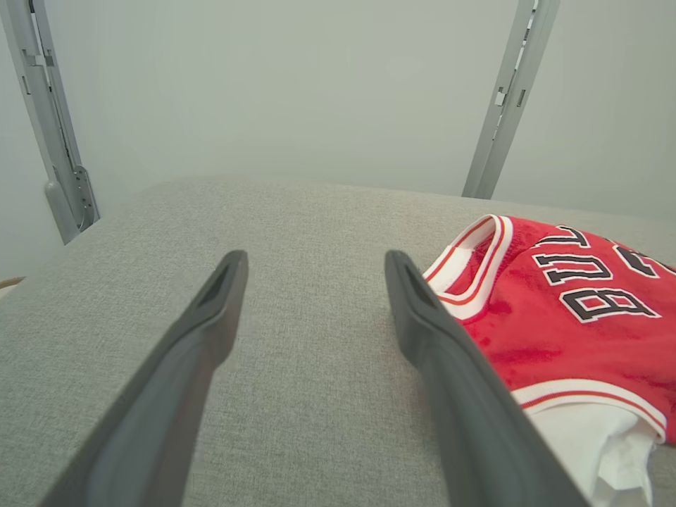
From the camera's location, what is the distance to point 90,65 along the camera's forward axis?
27.07 inches

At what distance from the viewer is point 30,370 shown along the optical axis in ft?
0.699

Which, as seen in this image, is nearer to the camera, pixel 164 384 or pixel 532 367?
pixel 164 384

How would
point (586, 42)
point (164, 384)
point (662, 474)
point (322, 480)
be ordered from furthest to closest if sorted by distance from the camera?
point (586, 42)
point (662, 474)
point (322, 480)
point (164, 384)

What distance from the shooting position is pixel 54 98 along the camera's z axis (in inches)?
27.15

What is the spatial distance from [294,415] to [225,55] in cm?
73.5

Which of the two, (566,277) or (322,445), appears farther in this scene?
(566,277)

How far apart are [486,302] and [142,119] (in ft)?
2.713

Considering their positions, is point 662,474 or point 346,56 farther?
point 346,56

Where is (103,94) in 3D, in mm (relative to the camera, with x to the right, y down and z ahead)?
(-541, -369, 722)

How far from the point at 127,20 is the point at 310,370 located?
81.1cm

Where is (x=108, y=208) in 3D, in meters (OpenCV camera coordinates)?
(-0.631, -0.125, 0.878)

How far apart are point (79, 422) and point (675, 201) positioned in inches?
47.14

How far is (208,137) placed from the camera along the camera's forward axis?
0.782 meters

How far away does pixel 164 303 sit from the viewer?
0.893ft

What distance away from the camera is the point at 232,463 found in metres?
0.191

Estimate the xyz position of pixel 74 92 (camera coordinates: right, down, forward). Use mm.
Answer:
(-611, -375, 716)

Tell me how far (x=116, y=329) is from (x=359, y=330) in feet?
0.612

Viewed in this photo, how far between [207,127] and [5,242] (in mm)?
468

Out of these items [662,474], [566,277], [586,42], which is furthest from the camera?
[586,42]

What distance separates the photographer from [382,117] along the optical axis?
0.762 m

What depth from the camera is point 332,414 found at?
8.64 inches

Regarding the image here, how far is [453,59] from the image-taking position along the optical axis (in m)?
0.703
